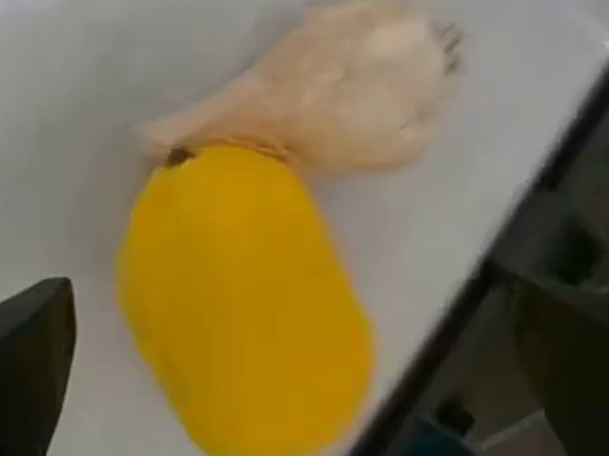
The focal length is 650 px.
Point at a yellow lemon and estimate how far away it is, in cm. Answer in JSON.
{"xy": [244, 312], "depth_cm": 13.4}
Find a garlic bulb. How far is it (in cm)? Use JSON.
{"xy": [332, 107], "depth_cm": 13.8}
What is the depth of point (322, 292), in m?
0.141
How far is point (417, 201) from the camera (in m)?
0.191
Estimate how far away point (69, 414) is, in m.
0.175
